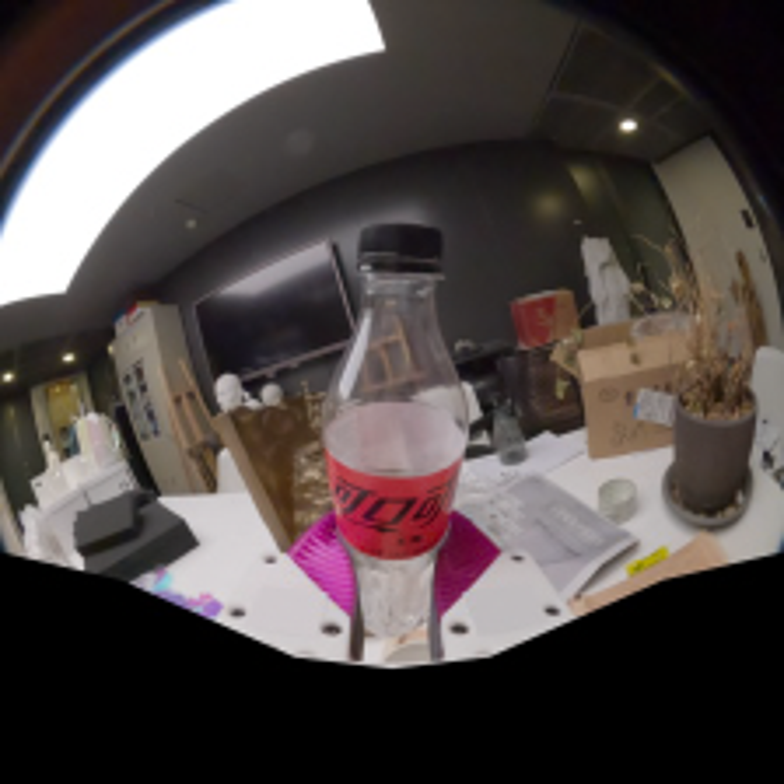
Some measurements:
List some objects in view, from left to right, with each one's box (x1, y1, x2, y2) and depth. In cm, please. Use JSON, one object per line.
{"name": "wall-mounted television", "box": [196, 242, 354, 382], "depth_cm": 229.7}
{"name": "white sculpture", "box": [214, 374, 262, 413], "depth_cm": 226.8}
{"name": "cardboard box", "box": [511, 290, 578, 346], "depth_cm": 175.4}
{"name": "cardboard box", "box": [578, 322, 686, 458], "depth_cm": 58.0}

